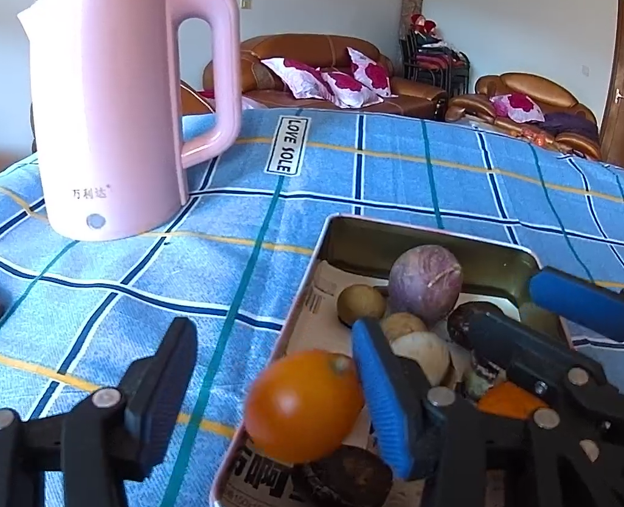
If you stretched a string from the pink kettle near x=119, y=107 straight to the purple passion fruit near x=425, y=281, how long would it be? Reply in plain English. Close to 24.2cm.
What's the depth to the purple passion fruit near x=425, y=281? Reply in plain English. Its depth is about 20.1cm.
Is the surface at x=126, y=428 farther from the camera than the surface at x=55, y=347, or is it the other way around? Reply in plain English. I think the surface at x=55, y=347.
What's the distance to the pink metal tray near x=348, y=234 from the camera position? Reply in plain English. About 25.1cm.
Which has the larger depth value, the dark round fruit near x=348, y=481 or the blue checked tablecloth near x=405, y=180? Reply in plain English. The blue checked tablecloth is more distant.
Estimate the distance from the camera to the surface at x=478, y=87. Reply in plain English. Looks like 331.9cm.
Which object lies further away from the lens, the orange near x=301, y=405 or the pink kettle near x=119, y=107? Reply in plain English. The farther one is the pink kettle.
